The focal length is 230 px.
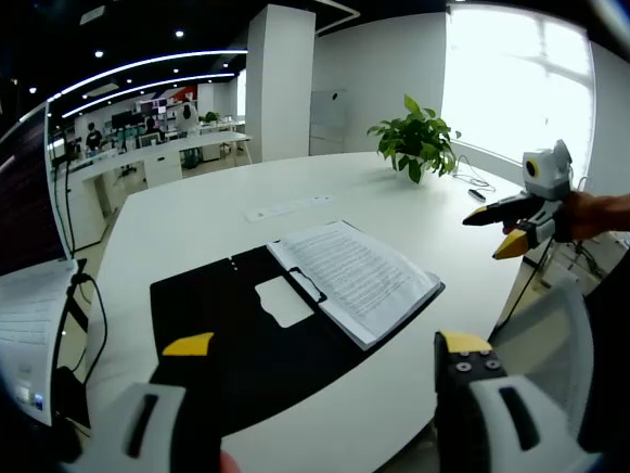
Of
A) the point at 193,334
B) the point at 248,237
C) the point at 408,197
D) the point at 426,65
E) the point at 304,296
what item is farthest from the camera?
the point at 426,65

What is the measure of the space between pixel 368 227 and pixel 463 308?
0.319 m

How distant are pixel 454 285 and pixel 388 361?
0.745ft

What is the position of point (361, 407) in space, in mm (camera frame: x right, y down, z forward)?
(52, 204, 212)

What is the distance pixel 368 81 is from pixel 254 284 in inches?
125.59

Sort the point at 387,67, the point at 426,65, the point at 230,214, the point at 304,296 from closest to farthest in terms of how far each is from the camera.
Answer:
the point at 304,296 < the point at 230,214 < the point at 426,65 < the point at 387,67

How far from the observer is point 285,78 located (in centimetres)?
238.0

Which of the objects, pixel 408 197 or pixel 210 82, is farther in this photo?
pixel 210 82

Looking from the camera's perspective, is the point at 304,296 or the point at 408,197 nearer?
the point at 304,296

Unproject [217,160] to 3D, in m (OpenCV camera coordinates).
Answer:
(-2.146, -1.649, 4.477)

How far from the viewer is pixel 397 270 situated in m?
0.409

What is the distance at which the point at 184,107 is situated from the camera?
3.292 metres

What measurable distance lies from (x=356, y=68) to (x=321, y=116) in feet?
3.220

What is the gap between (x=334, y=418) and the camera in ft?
0.661

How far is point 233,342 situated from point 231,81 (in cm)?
800.7

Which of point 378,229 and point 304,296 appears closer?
point 304,296

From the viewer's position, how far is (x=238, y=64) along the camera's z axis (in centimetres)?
519.4

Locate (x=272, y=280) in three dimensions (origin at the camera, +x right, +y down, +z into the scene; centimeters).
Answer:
(-7.6, 7.9, 40.3)

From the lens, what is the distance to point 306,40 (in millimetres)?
2176

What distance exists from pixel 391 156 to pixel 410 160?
79 mm

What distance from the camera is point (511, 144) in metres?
1.497

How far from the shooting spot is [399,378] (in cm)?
24.3

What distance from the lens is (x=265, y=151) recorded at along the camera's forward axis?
2780 mm
